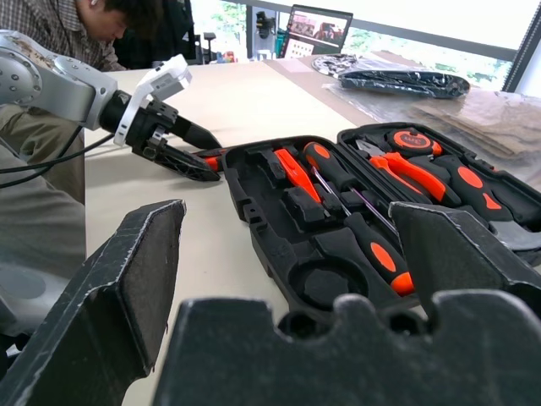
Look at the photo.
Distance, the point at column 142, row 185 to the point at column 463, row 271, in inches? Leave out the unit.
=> 13.8
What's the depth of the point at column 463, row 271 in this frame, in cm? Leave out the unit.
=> 6.8
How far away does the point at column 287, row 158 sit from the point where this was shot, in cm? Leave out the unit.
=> 38.0
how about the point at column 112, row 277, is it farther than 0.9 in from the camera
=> Yep
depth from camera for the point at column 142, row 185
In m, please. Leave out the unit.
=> 0.368
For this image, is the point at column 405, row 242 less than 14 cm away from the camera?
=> Yep
